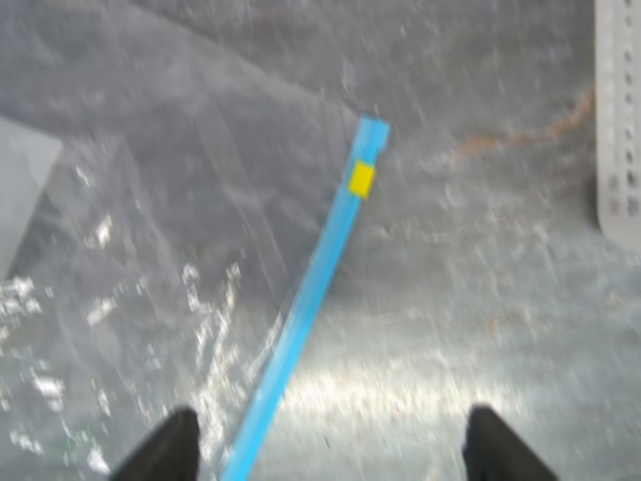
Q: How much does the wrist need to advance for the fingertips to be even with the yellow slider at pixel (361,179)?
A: 11.0 cm
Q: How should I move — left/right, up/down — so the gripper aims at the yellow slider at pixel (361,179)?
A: Right 1.8 cm; up 2.0 cm
